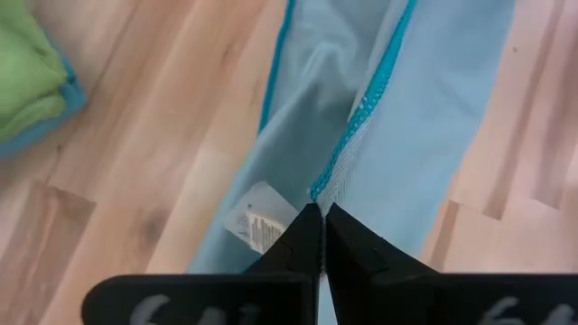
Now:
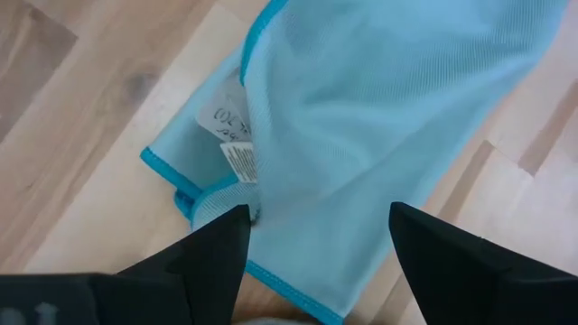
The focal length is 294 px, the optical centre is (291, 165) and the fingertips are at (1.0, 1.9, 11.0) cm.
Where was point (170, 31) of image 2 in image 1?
[168, 177]
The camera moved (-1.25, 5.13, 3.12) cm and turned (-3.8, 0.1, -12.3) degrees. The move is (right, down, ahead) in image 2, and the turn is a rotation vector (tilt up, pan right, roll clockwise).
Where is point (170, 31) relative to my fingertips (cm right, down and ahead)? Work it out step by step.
Same point in image 1: (168, 177)
Lens distortion: small
Corrected for the turn = (168, 177) rotated by (3.8, -0.1, 12.3) degrees = (169, 131)
Disparity in y = 131 - 31 = 100 px
Pixels from centre = 131 - 165 = -34 px
Depth = (focal length * move down - pixels from centre * move ahead) / disparity = (294 * 5.13 - (-34) * 3.12) / 100 = (1508.22 - (-106.08)) / 100 = 1614.3 / 100 = 16.1 cm
Right of the camera ≈ -6.8 cm
Down from the camera ≈ -7.5 cm
Offset = (right, down, depth) - fingertips = (-6.8, -7.5, 16.1) - (1.0, 1.9, 11.0) = (-7.8, -9.4, 5.1) cm
Between the fingers? no
